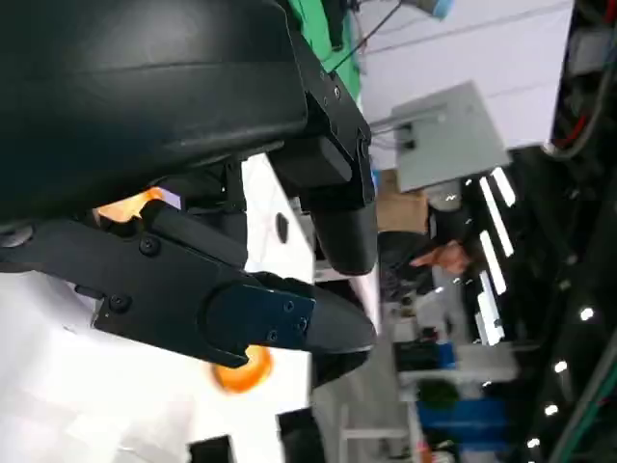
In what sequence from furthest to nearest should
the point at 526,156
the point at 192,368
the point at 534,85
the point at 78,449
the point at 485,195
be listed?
the point at 485,195 > the point at 526,156 > the point at 534,85 > the point at 192,368 > the point at 78,449

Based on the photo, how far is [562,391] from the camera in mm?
4155

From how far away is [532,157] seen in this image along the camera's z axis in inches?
164.41

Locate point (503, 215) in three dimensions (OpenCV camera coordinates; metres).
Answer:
(2.442, -0.224, 4.855)

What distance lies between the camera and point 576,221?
3557 millimetres

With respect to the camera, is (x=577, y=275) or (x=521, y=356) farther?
(x=521, y=356)

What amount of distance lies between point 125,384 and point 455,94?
1507 mm

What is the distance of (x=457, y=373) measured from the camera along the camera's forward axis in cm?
550.4

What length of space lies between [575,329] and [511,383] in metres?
1.895

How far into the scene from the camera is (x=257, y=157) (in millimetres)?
656

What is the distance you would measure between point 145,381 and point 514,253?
533.1 cm

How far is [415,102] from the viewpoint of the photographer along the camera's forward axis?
152.2cm

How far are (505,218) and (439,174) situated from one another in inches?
163.17

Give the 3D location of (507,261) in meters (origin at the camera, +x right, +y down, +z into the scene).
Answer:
(2.543, 0.381, 4.952)

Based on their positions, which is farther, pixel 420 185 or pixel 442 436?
pixel 442 436

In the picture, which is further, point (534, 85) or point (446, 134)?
point (534, 85)

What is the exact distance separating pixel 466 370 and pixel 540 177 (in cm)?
297.8

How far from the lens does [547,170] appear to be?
409.1 centimetres

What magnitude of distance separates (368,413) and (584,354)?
2.391 m

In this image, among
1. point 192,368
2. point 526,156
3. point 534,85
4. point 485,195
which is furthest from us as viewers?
point 485,195

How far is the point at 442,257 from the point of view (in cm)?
189.7

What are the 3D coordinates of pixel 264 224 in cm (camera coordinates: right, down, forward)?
(-8.2, -1.5, 64.0)

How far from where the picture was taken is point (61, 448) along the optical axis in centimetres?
23.2
